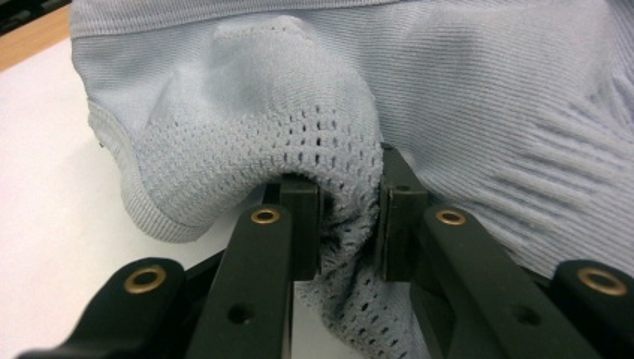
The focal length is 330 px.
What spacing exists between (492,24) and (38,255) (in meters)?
0.207

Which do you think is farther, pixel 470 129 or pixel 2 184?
pixel 2 184

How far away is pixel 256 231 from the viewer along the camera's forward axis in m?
0.069

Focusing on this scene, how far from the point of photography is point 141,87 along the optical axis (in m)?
0.119

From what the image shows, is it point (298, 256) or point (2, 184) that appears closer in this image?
point (298, 256)

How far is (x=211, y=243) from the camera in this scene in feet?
0.479

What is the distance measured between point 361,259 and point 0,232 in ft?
0.591

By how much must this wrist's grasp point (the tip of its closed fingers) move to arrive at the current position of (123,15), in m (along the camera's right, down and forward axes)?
(-0.073, -0.053, 0.005)

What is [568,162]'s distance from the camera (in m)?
0.084

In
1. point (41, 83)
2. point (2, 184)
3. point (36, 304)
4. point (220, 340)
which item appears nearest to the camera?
point (220, 340)

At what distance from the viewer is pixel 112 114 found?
10.9 cm

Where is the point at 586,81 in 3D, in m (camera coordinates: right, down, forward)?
(0.073, -0.027, 0.087)

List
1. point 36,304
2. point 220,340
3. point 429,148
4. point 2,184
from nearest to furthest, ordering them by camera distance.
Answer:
point 220,340, point 429,148, point 36,304, point 2,184

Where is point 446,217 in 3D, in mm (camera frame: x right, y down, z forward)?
(31, 9, 77)

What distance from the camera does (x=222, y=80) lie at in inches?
4.12

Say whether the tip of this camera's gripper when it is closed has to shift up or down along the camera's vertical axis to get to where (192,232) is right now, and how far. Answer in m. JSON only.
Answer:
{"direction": "down", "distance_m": 0.022}

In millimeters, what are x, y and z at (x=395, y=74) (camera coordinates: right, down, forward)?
(27, -36, 110)

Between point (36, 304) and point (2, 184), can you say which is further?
point (2, 184)

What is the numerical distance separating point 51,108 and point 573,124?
0.269 meters

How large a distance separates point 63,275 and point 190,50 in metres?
0.116

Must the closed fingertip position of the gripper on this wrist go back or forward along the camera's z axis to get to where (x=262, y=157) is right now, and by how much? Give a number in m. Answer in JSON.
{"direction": "back", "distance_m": 0.021}

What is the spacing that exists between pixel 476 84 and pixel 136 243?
0.506ft

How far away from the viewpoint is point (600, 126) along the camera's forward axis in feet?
0.279

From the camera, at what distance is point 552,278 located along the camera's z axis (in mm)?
64

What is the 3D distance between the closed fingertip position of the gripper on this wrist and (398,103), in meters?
0.032

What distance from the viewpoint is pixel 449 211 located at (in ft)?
0.252
